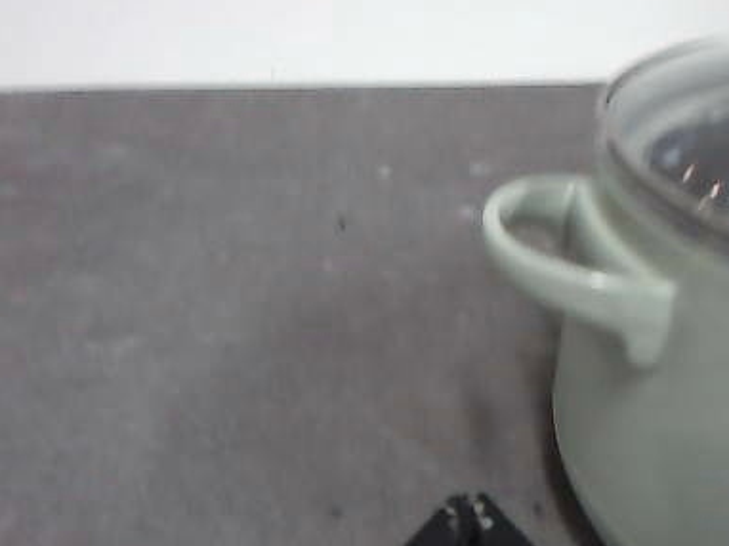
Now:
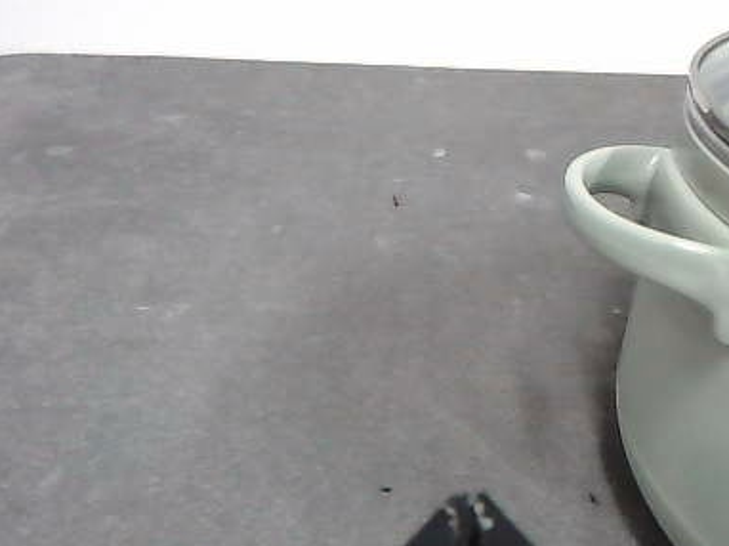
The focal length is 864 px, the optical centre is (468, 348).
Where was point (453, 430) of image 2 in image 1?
[400, 451]
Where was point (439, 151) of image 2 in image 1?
[384, 171]
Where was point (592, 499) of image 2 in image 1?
[537, 509]
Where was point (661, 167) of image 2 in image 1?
[576, 197]
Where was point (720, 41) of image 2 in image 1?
[629, 73]
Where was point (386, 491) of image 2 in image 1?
[336, 515]
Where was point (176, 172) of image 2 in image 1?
[122, 205]
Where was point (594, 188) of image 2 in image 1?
[514, 221]
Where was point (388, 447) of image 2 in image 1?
[337, 471]
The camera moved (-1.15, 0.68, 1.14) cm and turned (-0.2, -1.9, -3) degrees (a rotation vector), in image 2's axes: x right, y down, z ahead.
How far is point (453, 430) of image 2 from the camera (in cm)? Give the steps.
Same point in image 1: (400, 451)
Lens distortion: small
With the camera's turn undone = (400, 451) rotated by (0.2, 1.9, 3) degrees = (424, 445)
Disparity in x = 424 − 453 = -29 px
Pixels from centre = 424 − 468 = -44 px
Depth = (focal length × move right − pixels from centre × move ahead) ÷ disparity = (864 × (-1.15) − (-44) × 1.14) ÷ (-29) = (-993.6 − (-50.16)) ÷ (-29) = -943.44 ÷ (-29) = 32.5 cm
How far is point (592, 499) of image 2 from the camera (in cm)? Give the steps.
Same point in image 1: (537, 509)
Lens distortion: small
With the camera's turn undone = (537, 509) rotated by (0.2, 1.9, 3) degrees = (557, 511)
Disparity in x = 557 − 592 = -35 px
Pixels from centre = 557 − 468 = 89 px
Depth = (focal length × move right − pixels from centre × move ahead) ÷ disparity = (864 × (-1.15) − 89 × 1.14) ÷ (-35) = (-993.6 − 101.46) ÷ (-35) = -1095.06 ÷ (-35) = 31.3 cm
